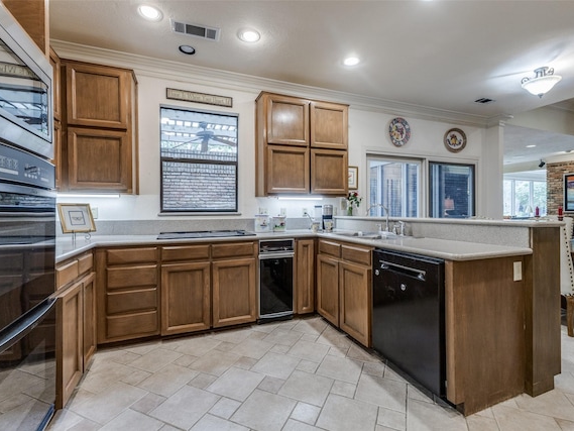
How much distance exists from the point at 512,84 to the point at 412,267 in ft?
11.2

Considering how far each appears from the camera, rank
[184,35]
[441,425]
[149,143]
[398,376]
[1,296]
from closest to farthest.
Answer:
[1,296], [441,425], [398,376], [184,35], [149,143]

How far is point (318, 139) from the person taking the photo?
352 centimetres

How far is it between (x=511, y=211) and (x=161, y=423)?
1319 cm

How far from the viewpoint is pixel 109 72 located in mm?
2696

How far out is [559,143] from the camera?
6217 millimetres

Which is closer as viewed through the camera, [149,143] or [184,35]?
[184,35]

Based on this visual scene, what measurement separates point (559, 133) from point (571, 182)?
3.02 m

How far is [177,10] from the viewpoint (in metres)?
2.35

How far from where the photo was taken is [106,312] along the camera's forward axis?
2469 mm

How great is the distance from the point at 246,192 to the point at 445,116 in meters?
3.53

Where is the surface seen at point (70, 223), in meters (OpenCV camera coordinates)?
(-1.74, 0.06, 2.37)

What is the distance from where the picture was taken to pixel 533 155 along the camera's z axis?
7618 mm

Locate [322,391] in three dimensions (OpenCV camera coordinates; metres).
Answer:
(0.23, 1.15, 1.93)

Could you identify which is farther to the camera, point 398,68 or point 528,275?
point 398,68

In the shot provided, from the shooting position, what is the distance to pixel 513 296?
1.85 m

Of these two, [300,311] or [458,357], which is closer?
[458,357]

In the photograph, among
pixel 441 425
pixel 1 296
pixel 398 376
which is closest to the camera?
pixel 1 296

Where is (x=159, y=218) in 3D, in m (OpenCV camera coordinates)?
(-1.39, 0.03, 3.22)

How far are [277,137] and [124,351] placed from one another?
99.7 inches

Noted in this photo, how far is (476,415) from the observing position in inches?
66.4

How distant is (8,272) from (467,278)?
87.4 inches

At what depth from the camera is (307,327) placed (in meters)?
2.97
